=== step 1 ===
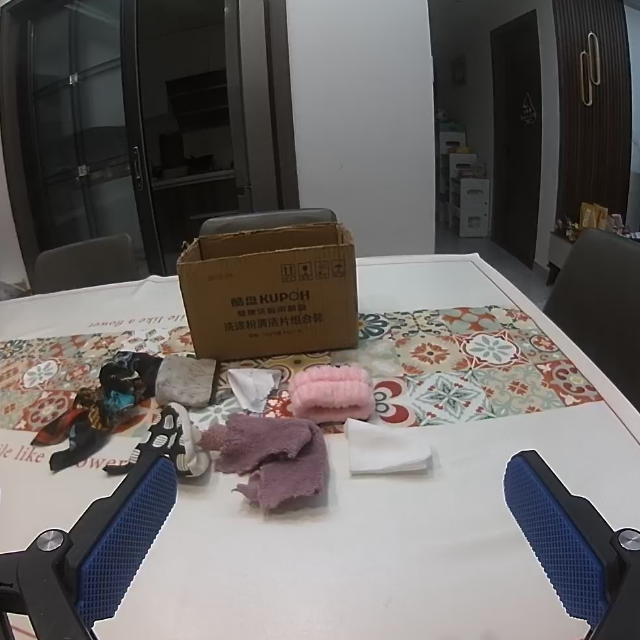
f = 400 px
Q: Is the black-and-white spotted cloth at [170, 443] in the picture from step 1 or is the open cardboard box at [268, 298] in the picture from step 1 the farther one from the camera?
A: The open cardboard box.
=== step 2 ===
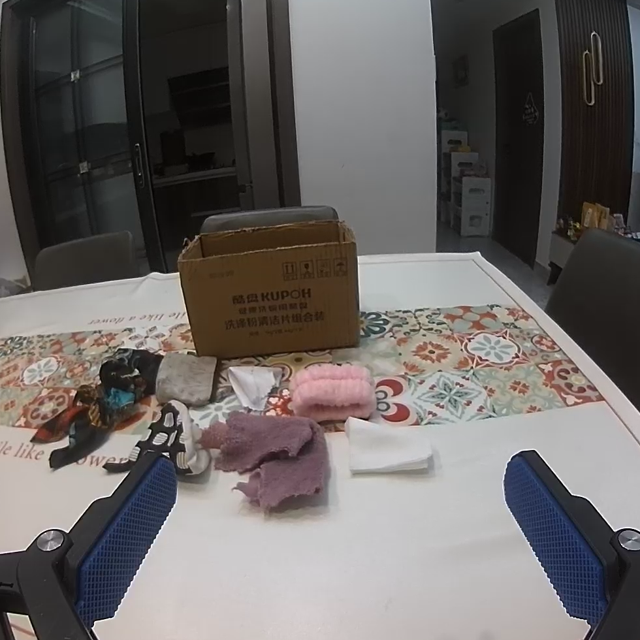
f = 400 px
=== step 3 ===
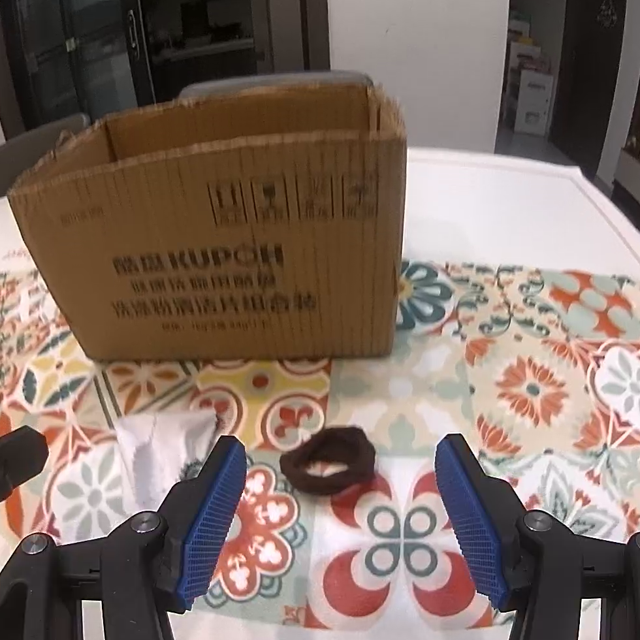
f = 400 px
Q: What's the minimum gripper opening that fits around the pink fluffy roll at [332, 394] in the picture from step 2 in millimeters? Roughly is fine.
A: 62 millimetres.
